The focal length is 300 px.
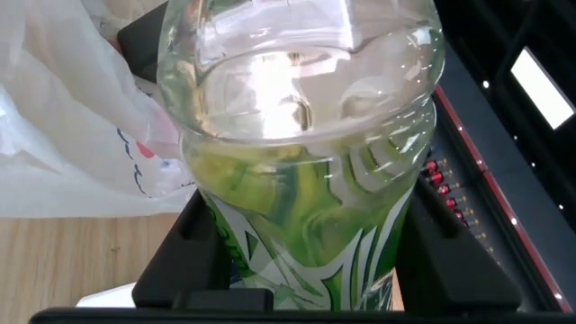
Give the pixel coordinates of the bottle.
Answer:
(306,135)

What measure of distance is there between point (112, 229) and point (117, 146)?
0.049 metres

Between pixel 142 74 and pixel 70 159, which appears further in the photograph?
pixel 142 74

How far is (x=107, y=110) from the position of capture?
0.179m

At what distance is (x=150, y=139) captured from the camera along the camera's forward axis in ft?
0.675

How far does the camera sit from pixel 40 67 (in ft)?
0.471

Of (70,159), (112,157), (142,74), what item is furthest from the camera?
(142,74)

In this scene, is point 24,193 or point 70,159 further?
point 70,159

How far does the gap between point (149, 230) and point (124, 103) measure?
8.7cm

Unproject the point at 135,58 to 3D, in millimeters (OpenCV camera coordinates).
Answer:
(-125, -85, 240)

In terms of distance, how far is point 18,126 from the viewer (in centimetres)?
10.3

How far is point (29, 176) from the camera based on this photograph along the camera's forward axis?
0.326 feet

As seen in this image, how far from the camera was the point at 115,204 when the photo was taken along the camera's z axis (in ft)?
0.420

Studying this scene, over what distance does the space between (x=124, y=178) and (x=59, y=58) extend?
0.077m

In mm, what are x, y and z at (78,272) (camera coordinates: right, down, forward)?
(-104, 55, 145)

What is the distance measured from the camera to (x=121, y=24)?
0.252m

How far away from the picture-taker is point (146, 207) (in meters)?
0.144

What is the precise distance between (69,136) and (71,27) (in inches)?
2.96
